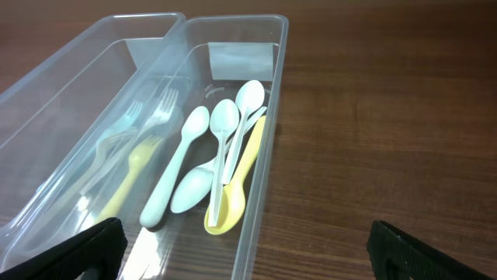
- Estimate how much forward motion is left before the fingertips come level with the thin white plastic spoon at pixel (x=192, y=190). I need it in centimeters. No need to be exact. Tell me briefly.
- Still 13 cm.
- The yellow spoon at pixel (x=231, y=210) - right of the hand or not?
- No.
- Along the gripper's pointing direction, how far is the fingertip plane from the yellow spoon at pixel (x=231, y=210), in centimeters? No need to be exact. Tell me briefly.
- Approx. 11 cm.
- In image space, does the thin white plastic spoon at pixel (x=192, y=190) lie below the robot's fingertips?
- No.
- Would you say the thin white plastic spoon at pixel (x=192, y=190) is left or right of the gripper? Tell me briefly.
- Hmm, left.
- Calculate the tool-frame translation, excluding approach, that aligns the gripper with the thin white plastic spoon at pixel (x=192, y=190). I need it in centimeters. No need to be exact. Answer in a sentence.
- Go 5 cm to the left and 8 cm down.
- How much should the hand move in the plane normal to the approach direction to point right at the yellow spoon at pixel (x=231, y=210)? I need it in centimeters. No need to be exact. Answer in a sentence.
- The alignment correction needed for the yellow spoon at pixel (x=231, y=210) in the end effector's frame is 1 cm to the left and 8 cm down.
